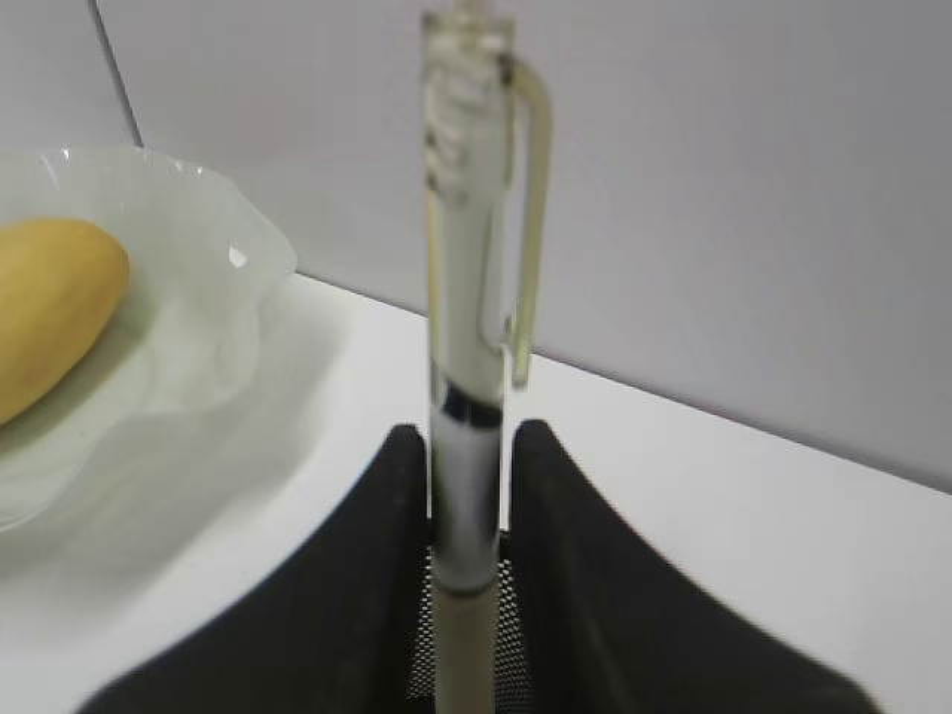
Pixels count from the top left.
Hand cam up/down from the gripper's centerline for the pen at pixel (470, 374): Up
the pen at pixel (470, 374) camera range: 102 millimeters
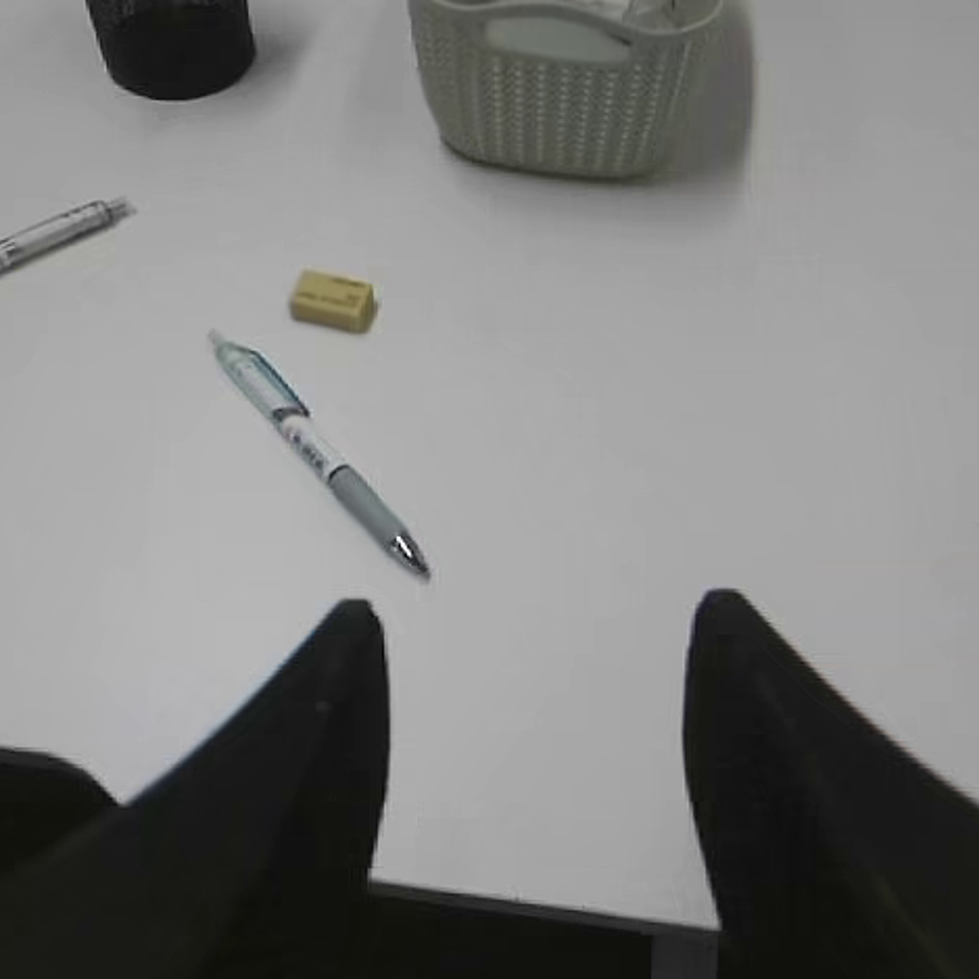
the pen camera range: 393 millimeters
